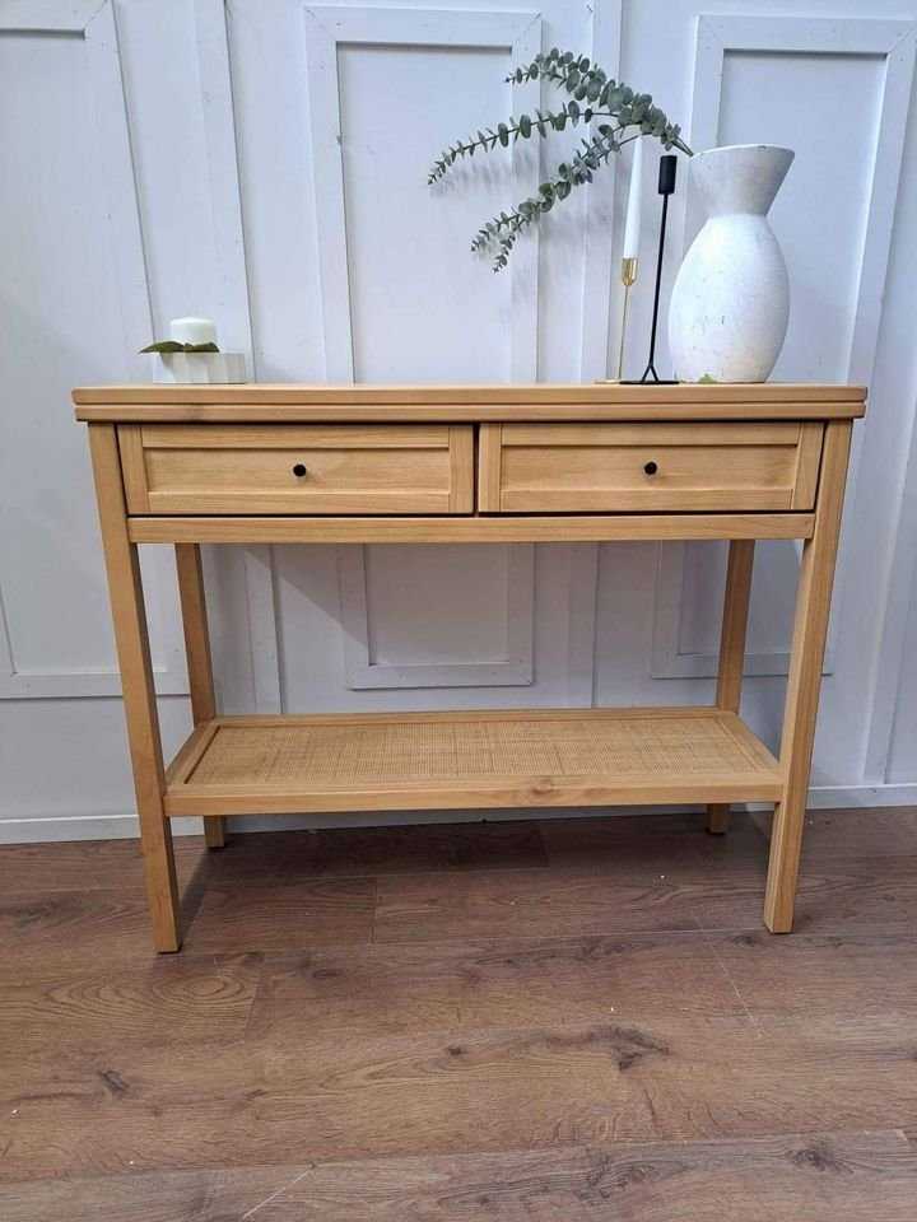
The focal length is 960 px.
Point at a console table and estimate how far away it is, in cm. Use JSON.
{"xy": [468, 498], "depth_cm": 120.8}
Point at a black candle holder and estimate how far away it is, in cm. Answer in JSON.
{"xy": [664, 191], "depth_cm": 133.0}
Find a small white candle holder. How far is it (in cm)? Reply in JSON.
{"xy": [196, 360], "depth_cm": 128.0}
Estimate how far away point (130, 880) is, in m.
1.530
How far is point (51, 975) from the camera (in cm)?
132.0
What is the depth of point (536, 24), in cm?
137.9
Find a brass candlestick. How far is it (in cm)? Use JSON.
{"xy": [627, 298], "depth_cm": 145.6}
